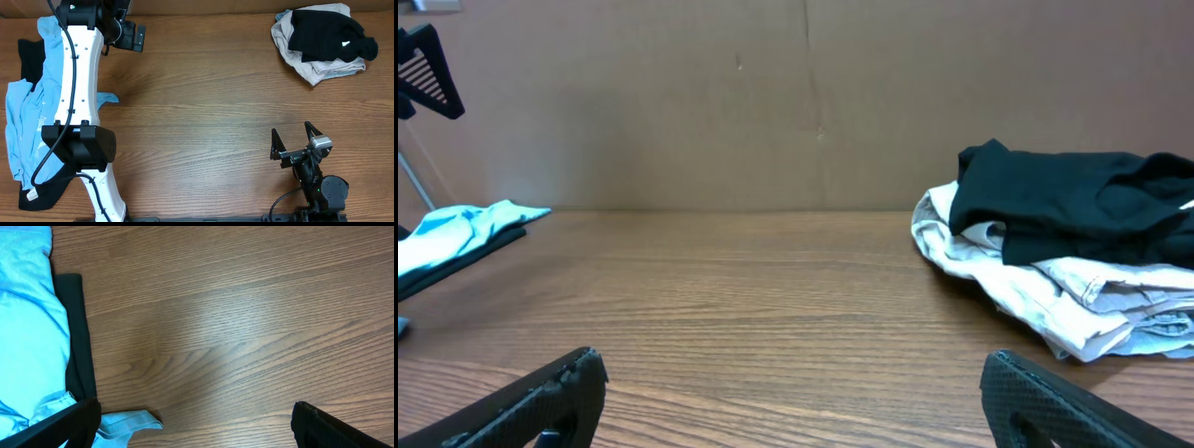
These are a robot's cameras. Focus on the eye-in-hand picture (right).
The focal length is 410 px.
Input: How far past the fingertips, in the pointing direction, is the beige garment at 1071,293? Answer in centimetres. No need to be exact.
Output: 19cm
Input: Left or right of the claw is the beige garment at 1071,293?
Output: right
